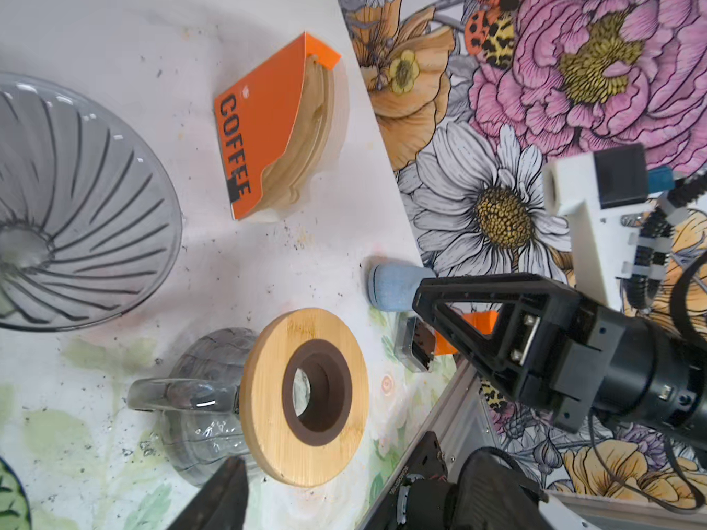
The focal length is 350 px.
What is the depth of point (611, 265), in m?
0.203
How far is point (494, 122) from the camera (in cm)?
55.5
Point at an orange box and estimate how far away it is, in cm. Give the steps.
Pixel: (256, 108)
Opposite edges: (224, 173), (302, 34)
Apparent size = sqrt((302 - 224)**2 + (173 - 34)**2) = 159 px
Physical size ~ 12.9 cm
Distance from the camera = focal length * physical size / apparent size = 350 * 12.9 / 159 = 28.4 cm
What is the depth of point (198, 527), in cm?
6.9
